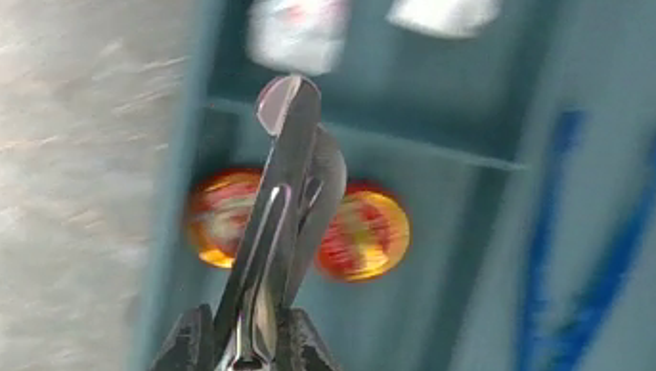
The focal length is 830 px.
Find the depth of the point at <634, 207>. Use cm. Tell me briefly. Depth: 22.0 centimeters.
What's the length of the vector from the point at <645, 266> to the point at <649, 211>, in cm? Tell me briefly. roughly 1.6 centimeters
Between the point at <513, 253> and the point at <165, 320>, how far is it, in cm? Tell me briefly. approx 9.5 centimeters
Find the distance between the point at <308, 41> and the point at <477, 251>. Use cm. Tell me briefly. 7.1 centimeters
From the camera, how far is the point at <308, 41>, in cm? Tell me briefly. Roughly 19.7 centimeters from the viewpoint.
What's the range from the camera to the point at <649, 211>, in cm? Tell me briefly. Maybe 22.0 centimeters.
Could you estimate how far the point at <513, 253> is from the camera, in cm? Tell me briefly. 22.2 centimeters or so.
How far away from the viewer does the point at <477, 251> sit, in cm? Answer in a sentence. That's 22.0 centimeters.
